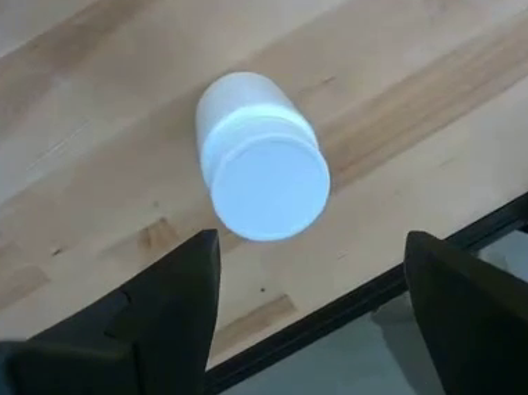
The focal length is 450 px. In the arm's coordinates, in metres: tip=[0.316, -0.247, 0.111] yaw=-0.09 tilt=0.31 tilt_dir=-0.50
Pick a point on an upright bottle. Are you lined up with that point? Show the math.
Upright bottle: at (259, 167)
Where the gripper would land: (280, 192)
Offset right in the picture ≈ -0.006 m
Offset up in the picture ≈ 0.010 m
Picture right, in the arm's axes = (cos(yaw), sin(yaw)) = (cos(-0.09), sin(-0.09)) = (0.996, -0.090)
Picture up, in the arm's axes = (-sin(yaw), cos(yaw)) = (0.090, 0.996)
Move = offset right * picture right + offset up * picture up = -0.006 * (0.996, -0.090) + 0.010 * (0.090, 0.996) = (-0.005, 0.011) m
Target = tip + move = (0.316, -0.247) + (-0.005, 0.011) = (0.311, -0.236) m
Distance to move = sqrt((-0.005)^2 + 0.011^2) = 0.012 m
Lined up (within 0.02 m)? 0.012 < 0.02, so yes
